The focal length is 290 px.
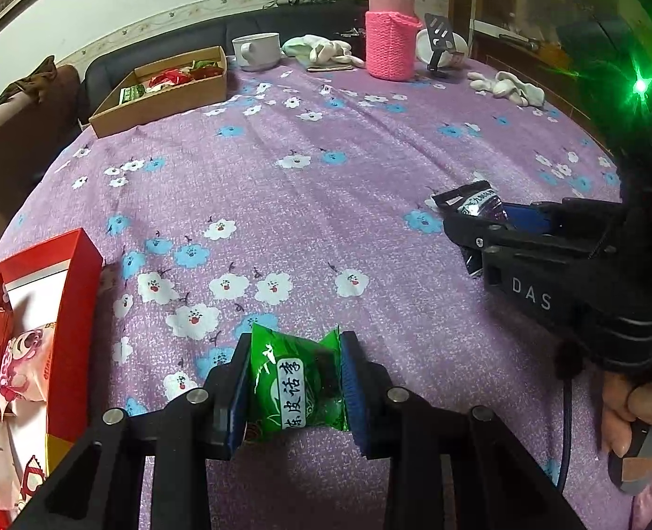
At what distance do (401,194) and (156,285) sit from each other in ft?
0.553

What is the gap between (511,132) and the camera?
0.282 meters

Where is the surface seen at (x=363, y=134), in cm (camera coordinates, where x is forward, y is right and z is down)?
(24.8, 3.6, -12.0)

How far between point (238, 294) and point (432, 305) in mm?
100

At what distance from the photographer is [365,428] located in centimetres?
6.9

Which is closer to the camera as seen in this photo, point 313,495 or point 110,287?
point 313,495

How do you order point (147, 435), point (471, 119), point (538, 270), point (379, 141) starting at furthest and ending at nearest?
point (471, 119), point (379, 141), point (538, 270), point (147, 435)

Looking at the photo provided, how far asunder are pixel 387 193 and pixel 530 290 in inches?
5.16

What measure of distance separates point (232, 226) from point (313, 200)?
0.056m

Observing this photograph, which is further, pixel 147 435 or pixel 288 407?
pixel 288 407

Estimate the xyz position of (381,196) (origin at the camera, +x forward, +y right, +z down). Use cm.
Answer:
(19.4, 3.9, -4.7)

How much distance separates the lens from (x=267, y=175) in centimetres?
20.8

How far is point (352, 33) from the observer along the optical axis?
415mm

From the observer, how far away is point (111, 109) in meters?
0.258

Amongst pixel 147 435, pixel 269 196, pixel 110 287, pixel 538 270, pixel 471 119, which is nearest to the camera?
pixel 147 435

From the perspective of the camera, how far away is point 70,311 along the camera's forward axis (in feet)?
0.329

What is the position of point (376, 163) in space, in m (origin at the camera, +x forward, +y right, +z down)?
(0.219, 0.041, -0.080)

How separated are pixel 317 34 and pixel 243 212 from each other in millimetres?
1411

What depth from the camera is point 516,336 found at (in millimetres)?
129

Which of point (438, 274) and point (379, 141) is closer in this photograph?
point (438, 274)

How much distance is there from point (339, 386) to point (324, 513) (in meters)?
0.054

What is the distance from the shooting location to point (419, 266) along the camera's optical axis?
15.7 centimetres

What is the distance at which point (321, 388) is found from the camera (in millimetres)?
100
